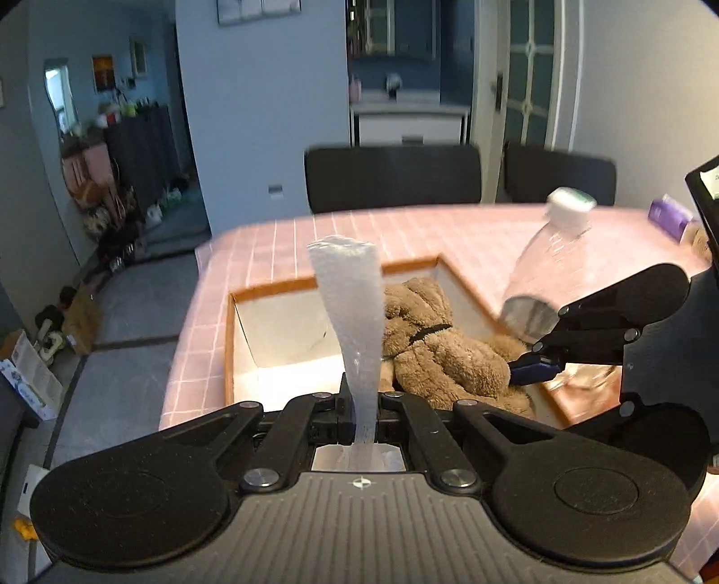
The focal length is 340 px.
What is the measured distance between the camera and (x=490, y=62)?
5.120 ft

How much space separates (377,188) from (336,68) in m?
1.307

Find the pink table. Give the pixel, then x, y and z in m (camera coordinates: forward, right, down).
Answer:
[472,234], at (0.617, 0.210, -0.126)

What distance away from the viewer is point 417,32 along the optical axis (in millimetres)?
1906

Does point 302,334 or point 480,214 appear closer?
point 302,334

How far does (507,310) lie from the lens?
0.798 ft

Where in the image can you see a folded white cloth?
(351, 306)

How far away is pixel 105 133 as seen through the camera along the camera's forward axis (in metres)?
1.884

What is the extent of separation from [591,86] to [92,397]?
2521 mm

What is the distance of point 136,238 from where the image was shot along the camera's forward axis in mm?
2175

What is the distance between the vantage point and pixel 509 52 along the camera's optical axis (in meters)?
1.420

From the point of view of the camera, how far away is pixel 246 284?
1.657 ft

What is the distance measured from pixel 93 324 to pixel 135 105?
221.4 centimetres

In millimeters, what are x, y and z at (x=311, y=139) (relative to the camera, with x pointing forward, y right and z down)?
(1772, -300, -920)

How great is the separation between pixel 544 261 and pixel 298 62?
1830 millimetres

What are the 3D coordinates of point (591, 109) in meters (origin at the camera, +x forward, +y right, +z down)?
(0.942, 0.903, -0.751)

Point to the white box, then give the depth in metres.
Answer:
(287,327), 0.335 metres

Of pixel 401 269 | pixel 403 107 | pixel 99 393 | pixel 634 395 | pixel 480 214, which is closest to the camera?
pixel 634 395

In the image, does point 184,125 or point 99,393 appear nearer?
point 99,393

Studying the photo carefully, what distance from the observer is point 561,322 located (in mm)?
172
